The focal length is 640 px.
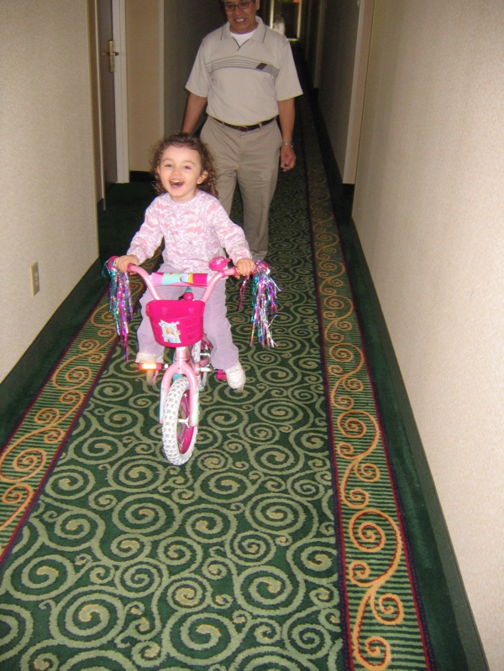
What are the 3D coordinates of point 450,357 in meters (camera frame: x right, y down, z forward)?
(0.72, 0.08, 2.31)

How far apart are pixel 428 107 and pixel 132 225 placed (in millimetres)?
3104

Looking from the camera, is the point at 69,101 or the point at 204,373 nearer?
the point at 204,373

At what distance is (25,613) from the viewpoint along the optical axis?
2021mm

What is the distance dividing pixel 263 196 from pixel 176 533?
8.08 ft

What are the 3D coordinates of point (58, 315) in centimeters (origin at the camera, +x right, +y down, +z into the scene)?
(-111, -11, 367)

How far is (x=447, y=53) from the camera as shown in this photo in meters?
2.65

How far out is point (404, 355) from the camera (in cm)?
311

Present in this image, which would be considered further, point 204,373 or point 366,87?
point 366,87

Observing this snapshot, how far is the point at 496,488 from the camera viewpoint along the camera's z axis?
178 cm

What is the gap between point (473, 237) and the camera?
2.13 meters

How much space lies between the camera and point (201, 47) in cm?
385

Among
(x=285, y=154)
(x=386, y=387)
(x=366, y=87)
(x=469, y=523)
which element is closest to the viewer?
(x=469, y=523)

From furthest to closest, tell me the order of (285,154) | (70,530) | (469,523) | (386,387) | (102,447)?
1. (285,154)
2. (386,387)
3. (102,447)
4. (70,530)
5. (469,523)

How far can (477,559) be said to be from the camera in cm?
192

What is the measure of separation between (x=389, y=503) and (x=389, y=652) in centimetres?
67

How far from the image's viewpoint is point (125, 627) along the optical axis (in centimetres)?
200

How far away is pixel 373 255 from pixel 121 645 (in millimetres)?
2946

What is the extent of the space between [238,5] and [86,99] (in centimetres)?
111

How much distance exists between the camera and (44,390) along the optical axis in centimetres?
316

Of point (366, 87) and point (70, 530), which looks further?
point (366, 87)

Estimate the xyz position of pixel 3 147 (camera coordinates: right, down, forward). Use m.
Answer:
(-1.08, -0.82, 2.79)

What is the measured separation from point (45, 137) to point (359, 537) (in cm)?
249
